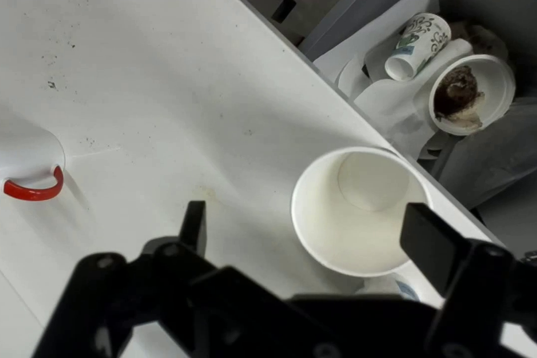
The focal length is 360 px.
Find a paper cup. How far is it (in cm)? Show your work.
Pixel: (424, 39)
Edges: (402, 34), (429, 60)
Size in pixels = √((429 − 402)² + (60 − 34)²) = 37 px
True size ≈ 7.4 cm
Depth = focal length × true size ÷ size in pixels = 360 × 7.4 ÷ 37 = 72.0 cm
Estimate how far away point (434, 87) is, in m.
0.70
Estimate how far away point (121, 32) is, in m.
0.41
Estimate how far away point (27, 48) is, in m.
0.48
